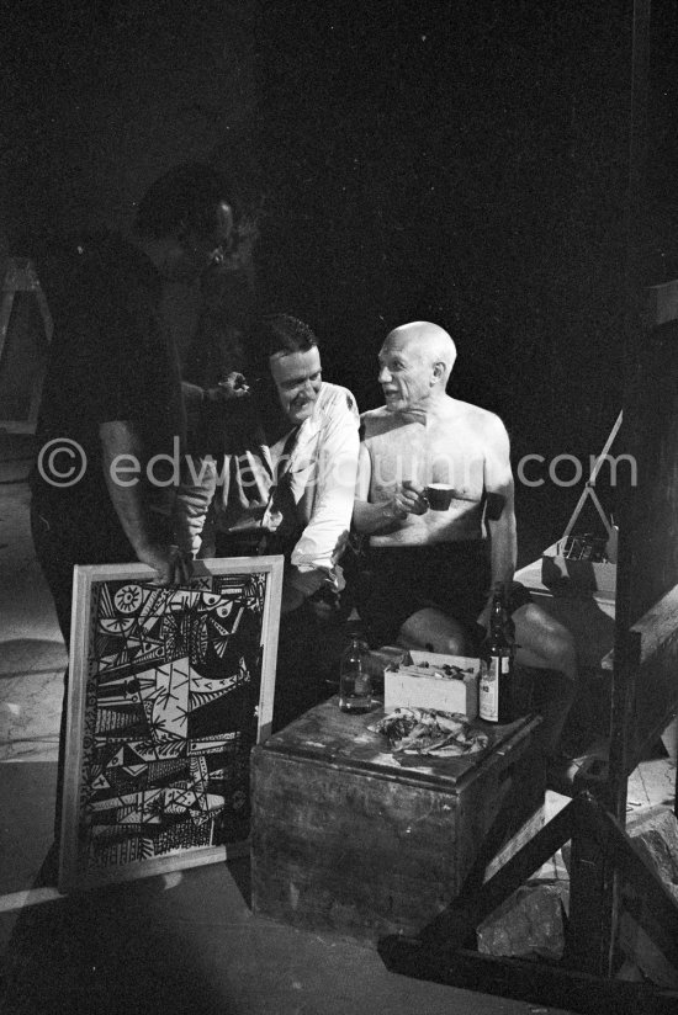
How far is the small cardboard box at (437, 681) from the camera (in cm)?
360.9
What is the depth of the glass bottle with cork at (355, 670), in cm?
378.3
